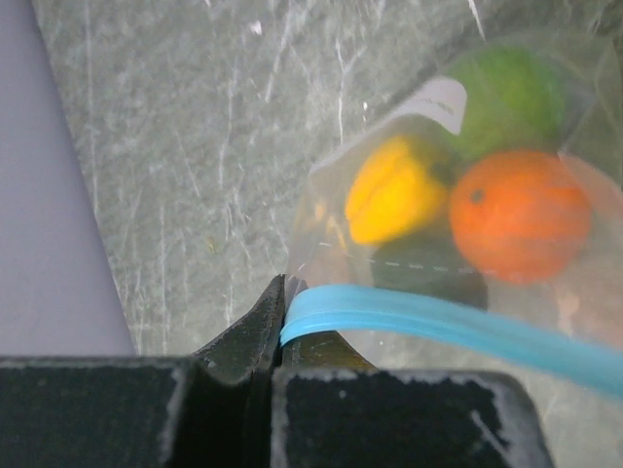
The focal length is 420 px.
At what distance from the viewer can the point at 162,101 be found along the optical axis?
471 mm

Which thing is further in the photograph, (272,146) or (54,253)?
(54,253)

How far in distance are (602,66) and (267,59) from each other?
0.882 feet

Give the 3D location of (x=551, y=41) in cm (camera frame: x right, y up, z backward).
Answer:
(16.5, 13.2, -28.7)

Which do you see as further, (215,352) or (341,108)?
(341,108)

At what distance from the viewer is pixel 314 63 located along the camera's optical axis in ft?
1.229

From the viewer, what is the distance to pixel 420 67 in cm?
33.2

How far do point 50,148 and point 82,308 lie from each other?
0.218 m

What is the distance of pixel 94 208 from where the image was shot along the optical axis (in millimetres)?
558

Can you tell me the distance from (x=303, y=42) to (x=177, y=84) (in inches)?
6.27

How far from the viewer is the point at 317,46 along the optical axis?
371 mm

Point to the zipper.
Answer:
(481, 336)

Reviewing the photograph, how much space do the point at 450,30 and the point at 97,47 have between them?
0.421 m

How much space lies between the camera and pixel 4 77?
1.743 ft

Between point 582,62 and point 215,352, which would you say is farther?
point 582,62

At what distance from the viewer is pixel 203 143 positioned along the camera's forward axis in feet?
1.477

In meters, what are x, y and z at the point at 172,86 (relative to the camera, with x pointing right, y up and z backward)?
(-0.153, 0.162, -0.460)

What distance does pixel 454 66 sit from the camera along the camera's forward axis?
1.044ft
